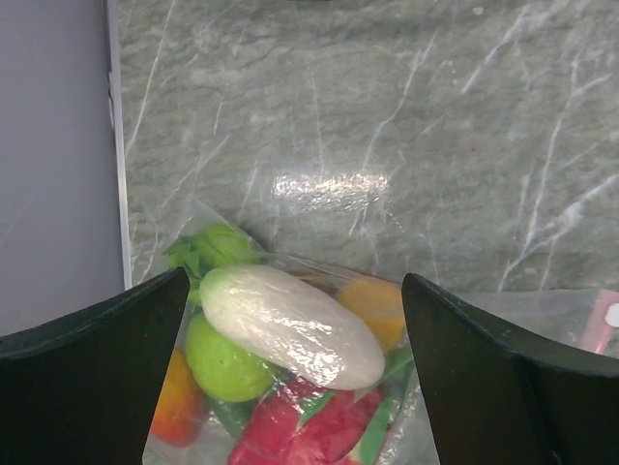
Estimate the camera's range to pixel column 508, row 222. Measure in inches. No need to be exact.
~12 inches

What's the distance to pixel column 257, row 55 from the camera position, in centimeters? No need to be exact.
~34 centimeters

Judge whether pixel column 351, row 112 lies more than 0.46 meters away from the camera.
no

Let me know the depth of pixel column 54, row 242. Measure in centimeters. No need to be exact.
~33 centimeters

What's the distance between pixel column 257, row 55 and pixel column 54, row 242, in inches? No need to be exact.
~10 inches

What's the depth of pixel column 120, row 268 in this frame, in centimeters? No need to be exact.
~39 centimeters

